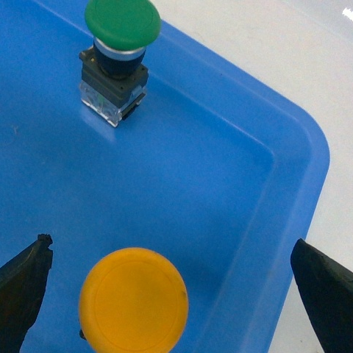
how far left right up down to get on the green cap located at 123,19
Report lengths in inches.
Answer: left 0.8 in; up 2.7 in
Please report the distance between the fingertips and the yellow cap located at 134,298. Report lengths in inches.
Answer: 0.8 in
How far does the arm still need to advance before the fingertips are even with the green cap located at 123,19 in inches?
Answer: 3.4 in
